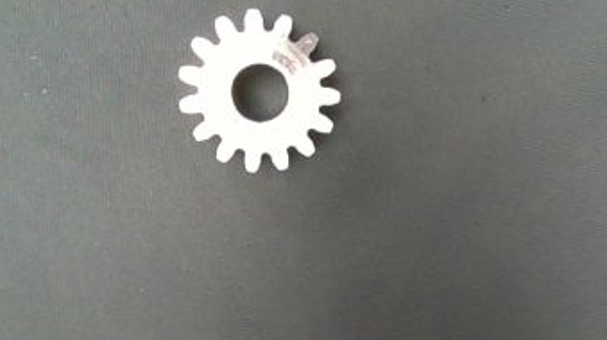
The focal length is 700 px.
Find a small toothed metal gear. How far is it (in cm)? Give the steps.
Pixel: (247, 47)
Edge pixels: (216, 135), (310, 34)
Apparent size = sqrt((310 - 216)^2 + (135 - 34)^2) = 138 px
Physical size: about 3.7 cm
Distance = focal length * physical size / apparent size = 700 * 3.7 / 138 = 18.8 cm
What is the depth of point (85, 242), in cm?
20.6
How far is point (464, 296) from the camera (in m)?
0.227
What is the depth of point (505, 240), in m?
0.225
